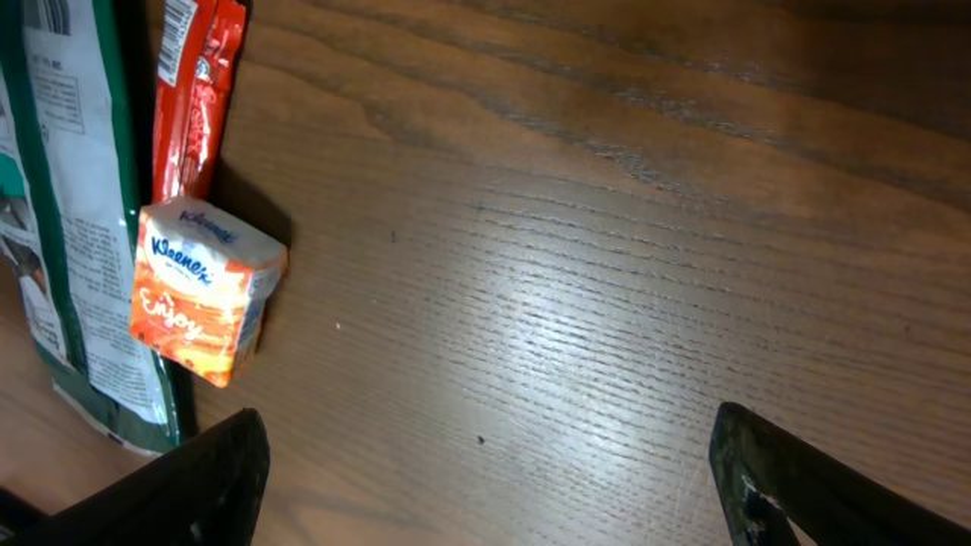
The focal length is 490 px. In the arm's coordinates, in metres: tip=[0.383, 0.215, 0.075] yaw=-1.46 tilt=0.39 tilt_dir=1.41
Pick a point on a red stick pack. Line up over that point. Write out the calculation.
Red stick pack: pixel (207, 21)
Going straight down, the gripper lands at: (572, 298)
Gap right in the picture ≈ -0.140 m
Gap up in the picture ≈ 0.092 m
Picture right, in the arm's axes = (cos(yaw), sin(yaw)) = (cos(-1.46), sin(-1.46)) = (0.111, -0.994)
Picture up, in the arm's axes = (-sin(yaw), cos(yaw)) = (0.994, 0.111)
Move = gap right × picture right + gap up × picture up = -0.140 × (0.111, -0.994) + 0.092 × (0.994, 0.111) = (0.076, 0.149) m
New position = tip + move = (0.383, 0.215) + (0.076, 0.149) = (0.459, 0.364) m
Distance to move = √(0.076² + 0.149²) = 0.167 m
Already lined up (within 0.02 m)? 0.167 ≥ 0.02, so no
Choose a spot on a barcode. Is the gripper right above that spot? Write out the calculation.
Barcode: pixel (170, 61)
Going straight down, the gripper lands at: (572, 298)
Gap right in the picture ≈ -0.158 m
Gap up in the picture ≈ 0.079 m
Picture right, in the arm's axes = (cos(yaw), sin(yaw)) = (cos(-1.46), sin(-1.46)) = (0.111, -0.994)
Picture up, in the arm's axes = (-sin(yaw), cos(yaw)) = (0.994, 0.111)
Move = gap right × picture right + gap up × picture up = -0.158 × (0.111, -0.994) + 0.079 × (0.994, 0.111) = (0.061, 0.166) m
New position = tip + move = (0.383, 0.215) + (0.061, 0.166) = (0.444, 0.381) m
Distance to move = √(0.061² + 0.166²) = 0.177 m
Lined up (within 0.02 m)? 0.177 ≥ 0.02, so no
